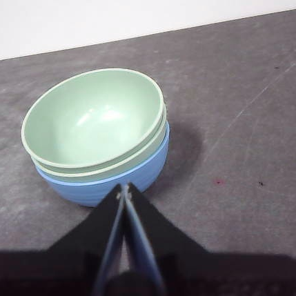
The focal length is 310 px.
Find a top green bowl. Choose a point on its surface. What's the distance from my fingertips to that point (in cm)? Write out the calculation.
Where the fingertips would meet: pixel (124, 191), depth: about 13.4 cm
Top green bowl: pixel (92, 119), depth: about 37.1 cm
Forward = object depth - fingertip depth = 37.1 - 13.4 = 23.7 cm
Right of the fingertips: about -3.8 cm
Down from the fingertips: about -4.0 cm
Straight-line distance = sqrt(forward^2 + right^2 + down^2) = sqrt(23.7^2 + (-3.8)^2 + (-4.0)^2) = 24.3 cm
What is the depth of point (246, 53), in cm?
52.4
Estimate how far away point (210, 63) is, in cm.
52.7
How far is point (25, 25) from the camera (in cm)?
77.1
